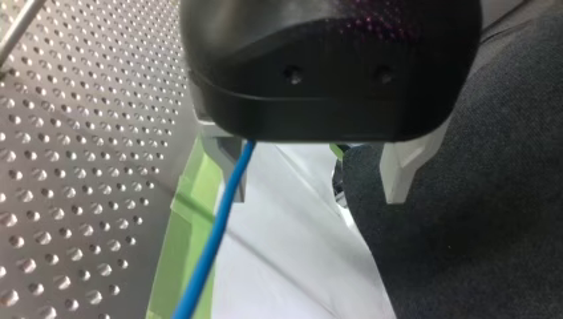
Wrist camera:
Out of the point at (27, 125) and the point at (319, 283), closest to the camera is the point at (27, 125).
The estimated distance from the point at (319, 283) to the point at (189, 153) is 21 centimeters.
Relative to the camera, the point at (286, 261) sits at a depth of 43 centimeters.
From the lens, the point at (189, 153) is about 40 centimeters away.
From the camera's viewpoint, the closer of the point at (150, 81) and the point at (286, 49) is the point at (286, 49).
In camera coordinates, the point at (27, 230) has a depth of 23 centimeters.
